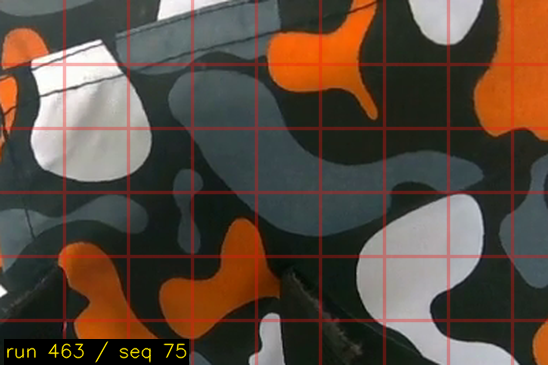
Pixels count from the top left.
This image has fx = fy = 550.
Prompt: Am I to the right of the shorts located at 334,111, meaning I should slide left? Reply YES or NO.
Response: NO

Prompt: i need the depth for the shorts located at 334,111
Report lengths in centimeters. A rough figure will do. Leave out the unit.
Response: 13

